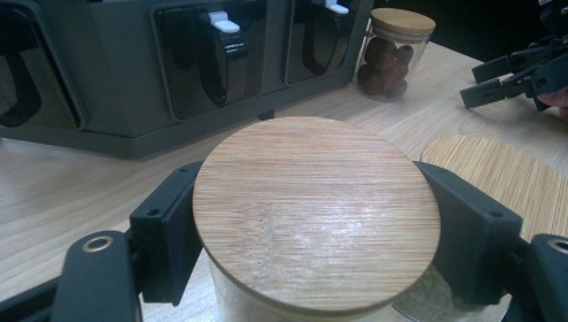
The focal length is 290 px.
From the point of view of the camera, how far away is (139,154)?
0.166m

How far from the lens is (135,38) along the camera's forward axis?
5.07 inches

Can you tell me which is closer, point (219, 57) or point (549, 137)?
point (219, 57)

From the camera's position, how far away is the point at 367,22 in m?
0.243

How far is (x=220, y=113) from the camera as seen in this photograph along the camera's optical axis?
18.7 cm

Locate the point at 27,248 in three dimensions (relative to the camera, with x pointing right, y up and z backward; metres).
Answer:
(-0.116, -0.039, -0.131)

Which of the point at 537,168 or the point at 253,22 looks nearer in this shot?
the point at 537,168

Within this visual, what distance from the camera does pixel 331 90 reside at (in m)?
0.267

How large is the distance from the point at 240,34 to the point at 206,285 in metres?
0.117

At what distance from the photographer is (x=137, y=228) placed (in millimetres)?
66

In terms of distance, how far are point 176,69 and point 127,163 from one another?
6.9cm

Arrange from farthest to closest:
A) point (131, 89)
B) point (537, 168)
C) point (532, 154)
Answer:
point (532, 154) > point (131, 89) > point (537, 168)

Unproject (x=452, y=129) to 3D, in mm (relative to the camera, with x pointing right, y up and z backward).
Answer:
(138, 26, -238)

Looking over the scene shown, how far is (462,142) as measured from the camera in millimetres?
109

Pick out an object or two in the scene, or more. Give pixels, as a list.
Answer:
- round bamboo lid [315, 207]

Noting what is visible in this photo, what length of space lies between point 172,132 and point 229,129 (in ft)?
0.153

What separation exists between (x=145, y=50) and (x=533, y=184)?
0.163 m

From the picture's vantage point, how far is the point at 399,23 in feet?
0.773
